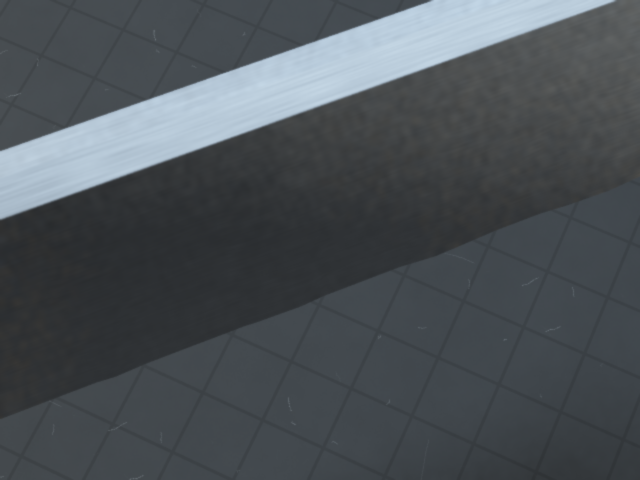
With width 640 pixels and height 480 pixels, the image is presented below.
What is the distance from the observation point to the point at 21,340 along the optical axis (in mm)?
396

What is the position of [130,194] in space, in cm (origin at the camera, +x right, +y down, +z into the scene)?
(-4.7, -1.1, 33.8)

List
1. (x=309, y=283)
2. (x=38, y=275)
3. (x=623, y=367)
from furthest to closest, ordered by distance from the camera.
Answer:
(x=623, y=367), (x=309, y=283), (x=38, y=275)

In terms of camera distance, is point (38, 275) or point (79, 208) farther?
point (38, 275)

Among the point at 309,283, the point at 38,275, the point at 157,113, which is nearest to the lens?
the point at 157,113

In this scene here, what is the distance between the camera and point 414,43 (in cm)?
33.8

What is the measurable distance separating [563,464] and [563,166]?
258 millimetres

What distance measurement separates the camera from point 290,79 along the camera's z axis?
334mm

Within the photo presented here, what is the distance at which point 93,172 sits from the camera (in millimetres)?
327

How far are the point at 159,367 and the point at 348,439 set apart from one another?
0.329 ft

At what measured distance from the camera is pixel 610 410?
66.8 centimetres

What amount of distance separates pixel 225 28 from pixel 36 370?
14.20 inches

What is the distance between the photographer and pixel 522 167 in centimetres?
42.7

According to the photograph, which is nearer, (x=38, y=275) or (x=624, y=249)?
(x=38, y=275)

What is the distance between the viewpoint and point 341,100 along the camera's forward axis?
33.7 centimetres

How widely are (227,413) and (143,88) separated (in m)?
0.185

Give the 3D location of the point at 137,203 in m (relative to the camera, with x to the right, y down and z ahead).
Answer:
(-0.046, -0.009, 0.345)

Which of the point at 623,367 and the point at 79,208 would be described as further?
the point at 623,367

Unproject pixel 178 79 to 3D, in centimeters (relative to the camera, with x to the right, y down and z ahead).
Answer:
(-7.6, -8.6, 73.3)

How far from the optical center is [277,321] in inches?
26.94

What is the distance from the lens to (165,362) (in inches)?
26.62

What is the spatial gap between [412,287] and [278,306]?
24.5 centimetres

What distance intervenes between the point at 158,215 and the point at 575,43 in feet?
0.390
